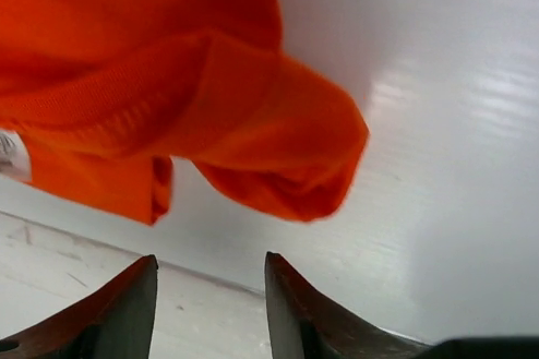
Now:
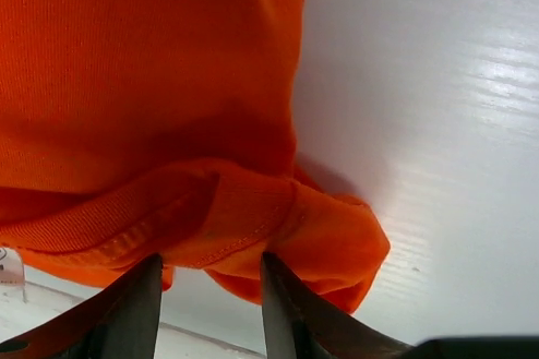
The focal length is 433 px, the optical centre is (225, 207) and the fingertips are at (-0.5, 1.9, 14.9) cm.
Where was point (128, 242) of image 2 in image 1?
[129, 120]
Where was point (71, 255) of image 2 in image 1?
[76, 131]
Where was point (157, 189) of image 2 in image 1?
[157, 61]
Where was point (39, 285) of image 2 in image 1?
[42, 224]
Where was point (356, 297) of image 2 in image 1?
[338, 193]
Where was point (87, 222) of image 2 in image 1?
[92, 91]
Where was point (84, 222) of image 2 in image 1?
[91, 92]
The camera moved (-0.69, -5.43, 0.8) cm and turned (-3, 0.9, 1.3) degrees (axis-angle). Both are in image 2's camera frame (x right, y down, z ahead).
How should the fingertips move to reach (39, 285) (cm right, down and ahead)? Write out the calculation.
Same point in image 1: (42, 224)
Lens distortion: small
Corrected for the turn = (42, 224) rotated by (3, -0.9, -1.3) degrees = (34, 206)
Shift in y = 206 - 285 = -79 px
Pixels from centre = 206 - 207 = -1 px
Depth = (focal length × move down - pixels from centre × move ahead) / shift = (433 × (-5.43) - (-1) × 0.8) / (-79) = (-2351.19 - (-0.8)) / (-79) = -2350.39 / (-79) = 29.8 cm
Right of the camera ≈ -12.9 cm
Down from the camera ≈ 5.4 cm
From the fingertips = (right, down, depth) - fingertips = (-12.9, 5.4, 29.8) - (-0.5, 1.9, 14.9) = (-12.4, 3.5, 14.9) cm
Between the fingers? no
